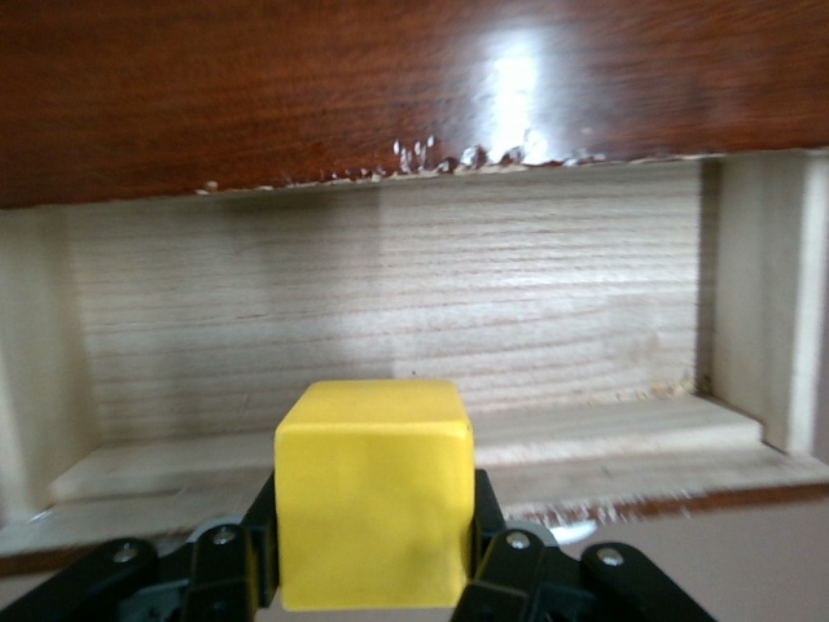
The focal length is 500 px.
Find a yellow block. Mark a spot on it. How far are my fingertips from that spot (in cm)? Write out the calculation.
Where the fingertips would meet: pixel (384, 495), depth ≈ 16.4 cm
Yellow block: pixel (376, 454), depth ≈ 12.4 cm
Ahead = object depth − fingertip depth = 12.4 − 16.4 = -4.0 cm
Right of the fingertips ≈ 0.1 cm
Down from the fingertips ≈ -2.5 cm
Straight-line distance = √(ahead² + right² + down²) = √((-4.0)² + 0.1² + (-2.5)²) = 4.7 cm
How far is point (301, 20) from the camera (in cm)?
13.9
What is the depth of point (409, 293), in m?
0.24
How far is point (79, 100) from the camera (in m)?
0.14
